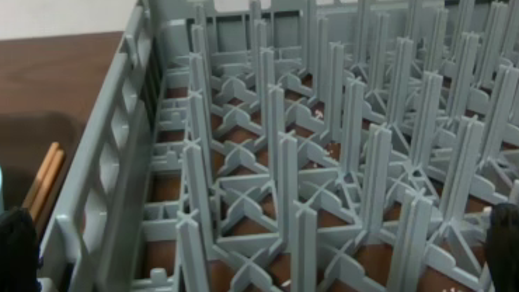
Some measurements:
[request] The brown tray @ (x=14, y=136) sideways from the fingers: how far? [cm] No need to be exact. Write numbers in words.
[reply] Twenty-two centimetres to the left.
